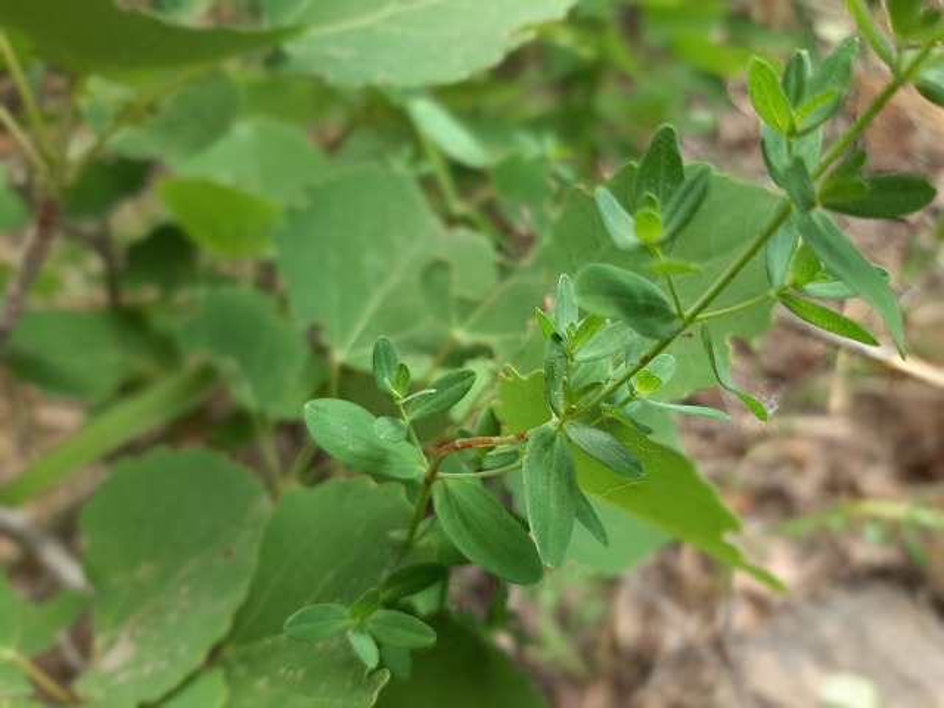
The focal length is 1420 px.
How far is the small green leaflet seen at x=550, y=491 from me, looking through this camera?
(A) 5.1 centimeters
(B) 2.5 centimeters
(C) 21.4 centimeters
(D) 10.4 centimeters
C
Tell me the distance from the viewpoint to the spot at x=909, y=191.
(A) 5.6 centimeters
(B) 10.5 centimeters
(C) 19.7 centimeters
C
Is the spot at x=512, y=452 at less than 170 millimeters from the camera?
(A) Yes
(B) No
B
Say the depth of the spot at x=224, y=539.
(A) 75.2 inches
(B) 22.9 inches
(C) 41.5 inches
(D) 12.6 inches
D
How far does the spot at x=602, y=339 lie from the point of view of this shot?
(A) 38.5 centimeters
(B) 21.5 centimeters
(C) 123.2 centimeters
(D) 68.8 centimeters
B
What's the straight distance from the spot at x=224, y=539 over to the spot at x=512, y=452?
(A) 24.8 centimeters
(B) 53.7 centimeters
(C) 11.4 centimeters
C
